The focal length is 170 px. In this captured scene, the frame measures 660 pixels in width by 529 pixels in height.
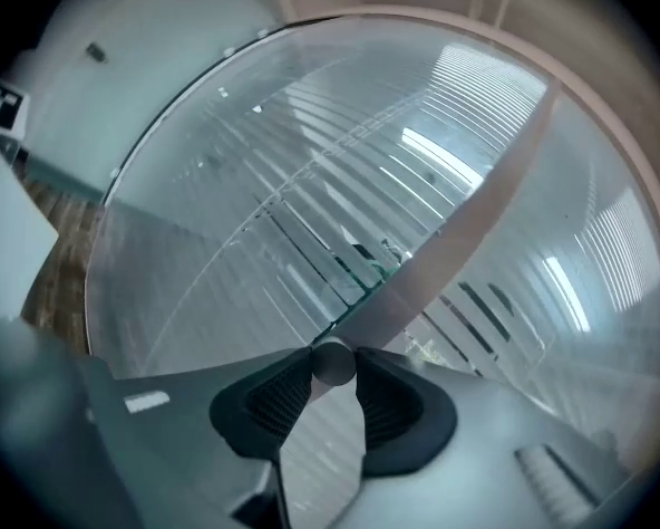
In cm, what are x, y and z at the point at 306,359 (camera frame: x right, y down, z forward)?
(-1.6, 6.1, 9.9)

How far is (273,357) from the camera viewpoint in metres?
0.086

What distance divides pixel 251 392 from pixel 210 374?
0.075ft

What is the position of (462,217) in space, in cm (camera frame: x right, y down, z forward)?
(10.2, -3.7, 10.8)

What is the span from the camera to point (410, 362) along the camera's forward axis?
0.080 m

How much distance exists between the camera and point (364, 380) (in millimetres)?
96

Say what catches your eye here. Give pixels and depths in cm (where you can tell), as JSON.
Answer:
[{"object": "slats", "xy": [318, 210]}, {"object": "small round metal knob", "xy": [333, 361], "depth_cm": 10.7}, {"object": "post", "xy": [473, 210]}]

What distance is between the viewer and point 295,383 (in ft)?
0.288

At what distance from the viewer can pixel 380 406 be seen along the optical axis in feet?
0.251

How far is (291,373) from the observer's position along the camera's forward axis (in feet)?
0.273

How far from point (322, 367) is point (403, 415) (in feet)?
0.207

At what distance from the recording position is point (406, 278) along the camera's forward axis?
0.354 feet

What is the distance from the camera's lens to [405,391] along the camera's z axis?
60 mm
